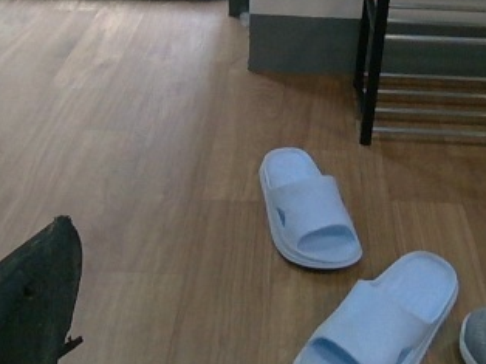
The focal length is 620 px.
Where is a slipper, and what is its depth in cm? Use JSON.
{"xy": [358, 360], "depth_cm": 57.6}
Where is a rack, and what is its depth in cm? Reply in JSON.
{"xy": [406, 104], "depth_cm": 101.2}
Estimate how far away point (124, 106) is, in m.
1.057
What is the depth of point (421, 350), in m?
0.610
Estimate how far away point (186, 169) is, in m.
0.904
